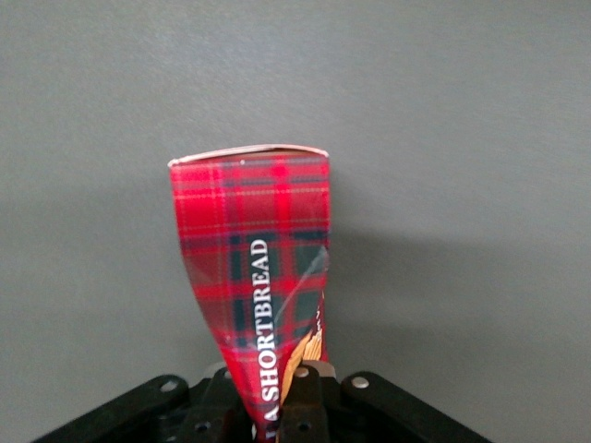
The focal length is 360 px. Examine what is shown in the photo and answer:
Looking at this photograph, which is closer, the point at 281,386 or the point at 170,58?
the point at 281,386

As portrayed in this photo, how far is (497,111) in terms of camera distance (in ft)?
0.645

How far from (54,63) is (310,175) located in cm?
17.6

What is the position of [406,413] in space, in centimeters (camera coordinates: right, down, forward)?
(2.9, 4.9, 9.4)

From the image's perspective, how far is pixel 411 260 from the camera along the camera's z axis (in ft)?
0.683

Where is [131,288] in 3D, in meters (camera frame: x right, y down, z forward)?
(-0.097, 0.036, 0.208)

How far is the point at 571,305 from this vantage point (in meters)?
0.214

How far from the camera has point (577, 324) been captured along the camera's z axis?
0.216 metres

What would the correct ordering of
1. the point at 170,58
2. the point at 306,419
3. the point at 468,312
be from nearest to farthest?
the point at 306,419 → the point at 170,58 → the point at 468,312

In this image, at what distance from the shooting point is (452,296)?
8.34 inches

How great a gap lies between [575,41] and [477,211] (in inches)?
4.05

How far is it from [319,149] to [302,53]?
5.1 cm

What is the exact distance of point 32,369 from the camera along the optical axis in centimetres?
21.4

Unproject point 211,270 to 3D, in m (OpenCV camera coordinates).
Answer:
(-0.023, 0.012, 0.097)

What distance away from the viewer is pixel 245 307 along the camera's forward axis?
0.321 ft

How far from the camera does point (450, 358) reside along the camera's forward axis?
0.714ft

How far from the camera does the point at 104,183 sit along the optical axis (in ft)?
0.652

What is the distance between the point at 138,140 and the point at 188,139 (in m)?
0.028

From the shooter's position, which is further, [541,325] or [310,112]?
[541,325]

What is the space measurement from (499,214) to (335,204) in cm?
9.5

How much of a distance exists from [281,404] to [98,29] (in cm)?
20.2

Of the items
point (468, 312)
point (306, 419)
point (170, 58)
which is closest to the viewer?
point (306, 419)
